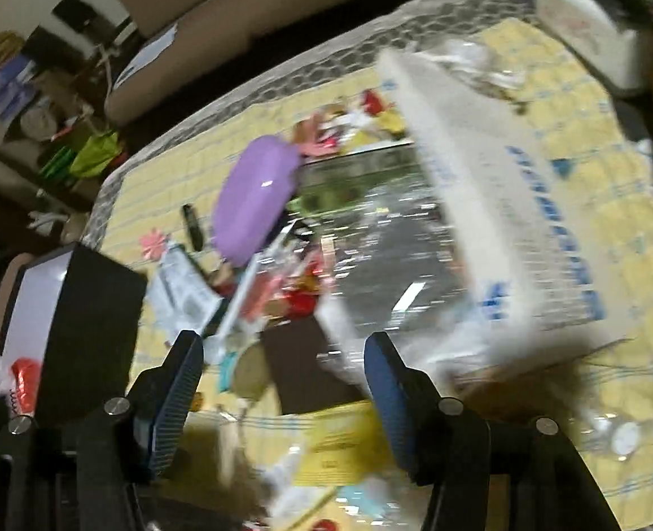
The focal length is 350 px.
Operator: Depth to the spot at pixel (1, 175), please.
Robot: 1.116 m
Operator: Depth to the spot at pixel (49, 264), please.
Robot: 0.398 m
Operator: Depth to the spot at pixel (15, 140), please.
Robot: 1.294 m
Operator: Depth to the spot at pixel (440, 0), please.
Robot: 0.402 m
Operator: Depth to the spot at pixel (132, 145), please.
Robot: 1.178 m
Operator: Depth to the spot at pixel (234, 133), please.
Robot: 0.471 m
